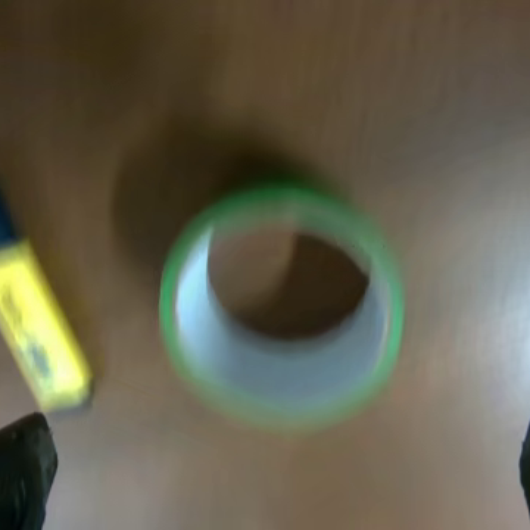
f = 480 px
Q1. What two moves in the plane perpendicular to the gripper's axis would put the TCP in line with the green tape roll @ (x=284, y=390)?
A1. left by 0.002 m; down by 0.058 m

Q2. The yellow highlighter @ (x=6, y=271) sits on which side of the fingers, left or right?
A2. left

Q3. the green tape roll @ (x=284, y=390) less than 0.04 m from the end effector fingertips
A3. nope

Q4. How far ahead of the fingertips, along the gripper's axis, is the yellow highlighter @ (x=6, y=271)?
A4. approximately 0.120 m

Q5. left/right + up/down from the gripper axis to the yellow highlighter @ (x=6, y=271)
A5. left by 0.128 m; down by 0.021 m

